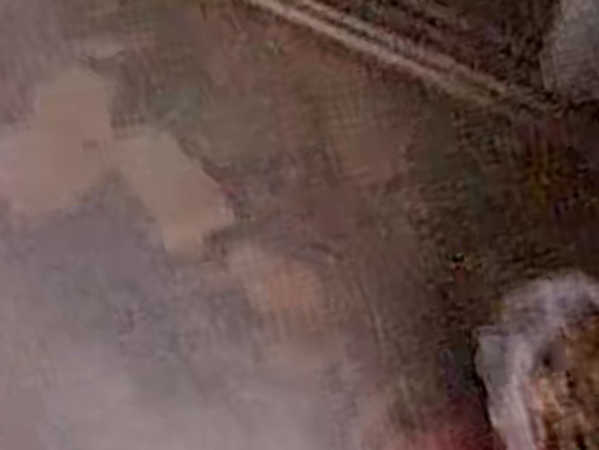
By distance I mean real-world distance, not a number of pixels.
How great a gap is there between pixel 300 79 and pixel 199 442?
45.2 cm

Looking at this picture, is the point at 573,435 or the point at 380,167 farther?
the point at 380,167

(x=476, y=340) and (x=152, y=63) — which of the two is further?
(x=152, y=63)

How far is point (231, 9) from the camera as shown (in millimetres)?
1498

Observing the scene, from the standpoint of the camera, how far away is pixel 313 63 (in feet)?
4.794

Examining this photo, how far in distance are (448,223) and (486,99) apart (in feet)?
0.497

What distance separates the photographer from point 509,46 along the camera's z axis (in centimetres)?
137.0

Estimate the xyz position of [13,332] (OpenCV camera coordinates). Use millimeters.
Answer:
(-336, 126, 1407)

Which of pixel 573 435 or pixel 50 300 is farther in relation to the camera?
pixel 50 300

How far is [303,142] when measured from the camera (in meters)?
1.442

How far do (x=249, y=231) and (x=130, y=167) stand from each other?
169 mm

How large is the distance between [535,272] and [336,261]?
0.239 m

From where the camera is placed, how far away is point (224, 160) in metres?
1.456

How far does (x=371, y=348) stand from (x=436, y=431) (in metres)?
0.124

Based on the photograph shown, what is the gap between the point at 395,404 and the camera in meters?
1.336

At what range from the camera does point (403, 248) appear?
1.378m

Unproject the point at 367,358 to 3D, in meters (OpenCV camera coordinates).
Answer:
(0.079, 0.154, 1.359)

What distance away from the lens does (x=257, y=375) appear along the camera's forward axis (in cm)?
138.8

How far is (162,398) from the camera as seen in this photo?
1.395m

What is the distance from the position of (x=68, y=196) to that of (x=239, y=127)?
0.225 meters

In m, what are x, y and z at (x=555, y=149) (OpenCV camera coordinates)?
(0.286, -0.084, 1.317)
